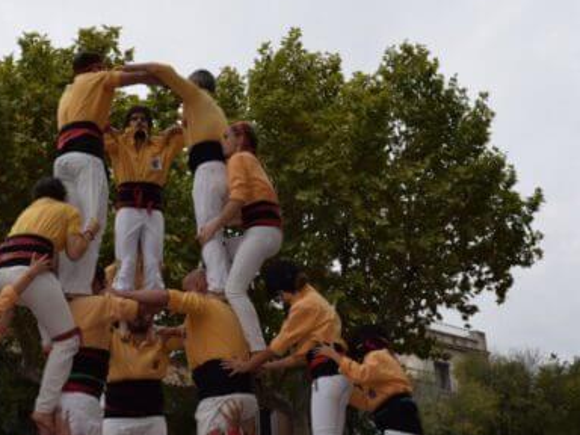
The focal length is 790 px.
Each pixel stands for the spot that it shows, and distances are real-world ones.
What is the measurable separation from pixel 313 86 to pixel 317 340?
1363cm

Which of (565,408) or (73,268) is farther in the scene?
(565,408)

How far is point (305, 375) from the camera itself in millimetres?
19949

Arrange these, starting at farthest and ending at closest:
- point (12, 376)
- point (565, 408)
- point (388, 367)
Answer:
1. point (565, 408)
2. point (12, 376)
3. point (388, 367)

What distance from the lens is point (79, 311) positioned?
8154 millimetres

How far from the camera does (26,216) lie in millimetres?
7688

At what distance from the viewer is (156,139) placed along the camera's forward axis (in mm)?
9399

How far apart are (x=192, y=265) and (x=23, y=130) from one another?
16.7ft

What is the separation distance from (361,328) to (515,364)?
39.5m

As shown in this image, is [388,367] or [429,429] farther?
[429,429]

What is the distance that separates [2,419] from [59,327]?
62.4 ft

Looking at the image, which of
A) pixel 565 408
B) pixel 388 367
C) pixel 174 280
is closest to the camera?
pixel 388 367

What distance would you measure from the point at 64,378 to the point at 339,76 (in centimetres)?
1566

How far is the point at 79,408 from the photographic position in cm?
778

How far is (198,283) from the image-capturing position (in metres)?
9.15

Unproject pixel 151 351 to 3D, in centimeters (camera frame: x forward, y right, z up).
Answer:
(861, -153, -149)

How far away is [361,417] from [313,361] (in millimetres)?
25174

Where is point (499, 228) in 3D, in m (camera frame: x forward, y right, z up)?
(21.17, 5.39, -0.30)

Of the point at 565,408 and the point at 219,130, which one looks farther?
the point at 565,408

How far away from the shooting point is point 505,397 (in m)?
43.3

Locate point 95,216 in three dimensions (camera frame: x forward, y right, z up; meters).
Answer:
(8.53, -2.14, 0.01)

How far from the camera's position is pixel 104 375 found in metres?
8.26

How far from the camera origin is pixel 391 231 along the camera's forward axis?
773 inches
